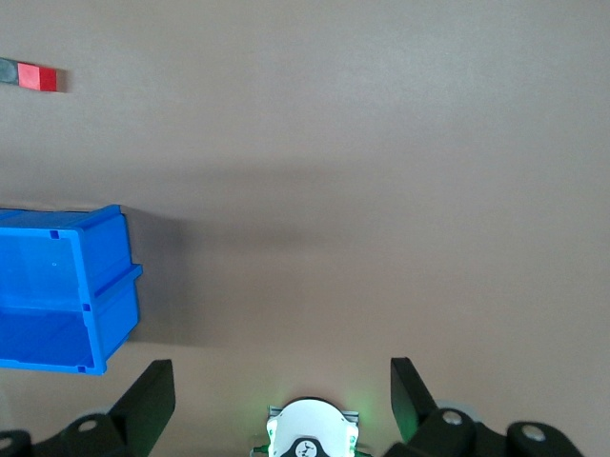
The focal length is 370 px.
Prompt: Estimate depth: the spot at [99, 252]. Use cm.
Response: 58.7 centimeters from the camera.

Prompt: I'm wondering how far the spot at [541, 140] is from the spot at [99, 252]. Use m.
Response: Looks like 0.712 meters.

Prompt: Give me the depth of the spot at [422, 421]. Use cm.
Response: Roughly 11.3 centimeters from the viewpoint.

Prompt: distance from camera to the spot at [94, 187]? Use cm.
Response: It's roughly 66.0 centimeters from the lens.

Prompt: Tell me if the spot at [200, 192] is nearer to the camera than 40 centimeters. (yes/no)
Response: No

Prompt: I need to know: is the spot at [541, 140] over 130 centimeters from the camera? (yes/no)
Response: No

